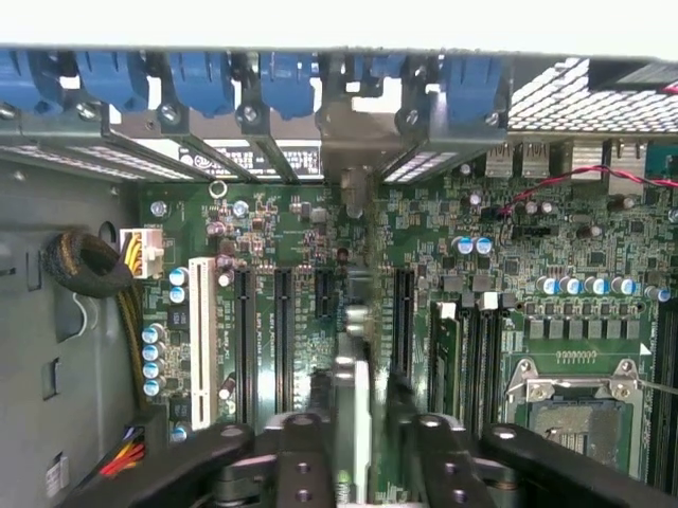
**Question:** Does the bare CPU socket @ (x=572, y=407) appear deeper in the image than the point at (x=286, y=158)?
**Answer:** Yes.

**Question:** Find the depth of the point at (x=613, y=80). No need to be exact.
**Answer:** That's 8cm.

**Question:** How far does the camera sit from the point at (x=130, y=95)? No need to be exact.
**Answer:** I'd estimate 9cm.

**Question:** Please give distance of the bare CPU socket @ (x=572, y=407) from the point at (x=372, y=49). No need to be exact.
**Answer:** ~23cm

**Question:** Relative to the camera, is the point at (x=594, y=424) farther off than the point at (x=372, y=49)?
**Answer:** Yes.

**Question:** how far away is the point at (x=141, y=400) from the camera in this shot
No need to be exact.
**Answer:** It's roughly 21cm from the lens.

